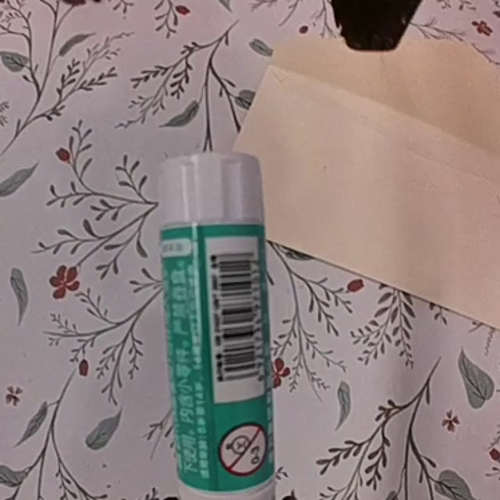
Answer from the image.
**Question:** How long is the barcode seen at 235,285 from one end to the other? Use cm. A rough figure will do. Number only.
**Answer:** 2

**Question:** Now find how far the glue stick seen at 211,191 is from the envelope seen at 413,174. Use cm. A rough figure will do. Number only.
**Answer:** 21

